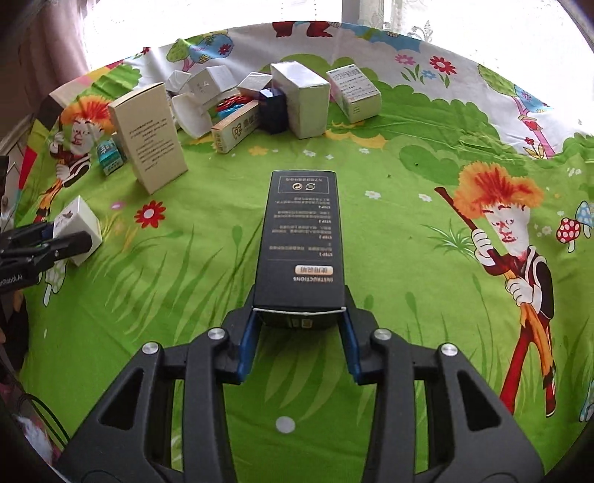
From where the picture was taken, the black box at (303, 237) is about 10.6 cm away.
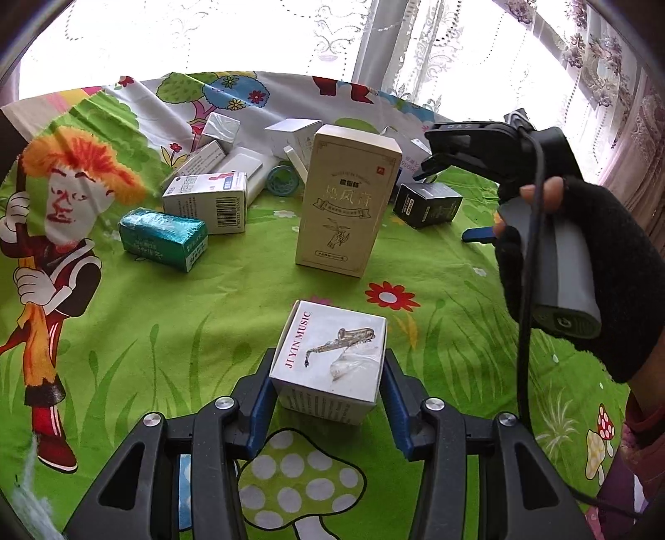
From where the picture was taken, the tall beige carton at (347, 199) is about 14.8 cm away.
